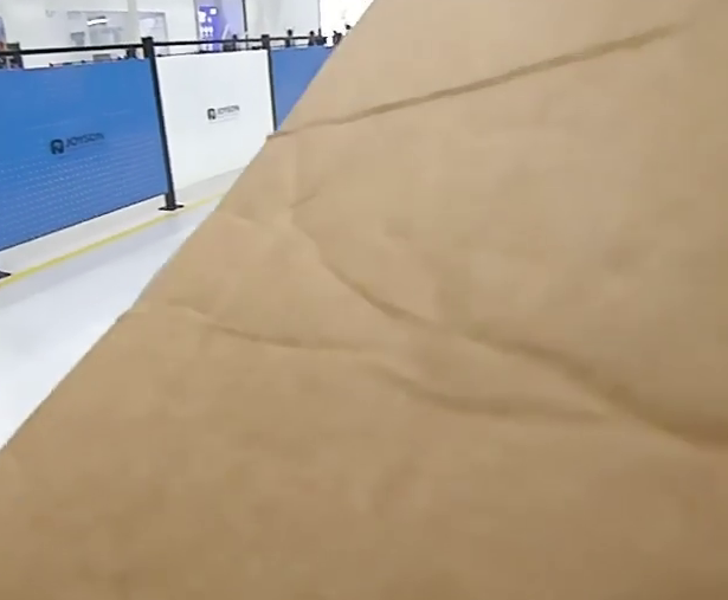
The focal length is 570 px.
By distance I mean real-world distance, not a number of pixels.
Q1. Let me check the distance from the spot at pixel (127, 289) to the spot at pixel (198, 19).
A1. 5.30 m.

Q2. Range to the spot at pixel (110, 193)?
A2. 3.32 m.

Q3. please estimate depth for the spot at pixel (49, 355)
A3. 2.04 m.

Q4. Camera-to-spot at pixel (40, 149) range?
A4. 2.82 m.

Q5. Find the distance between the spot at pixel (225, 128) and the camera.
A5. 4.19 m.

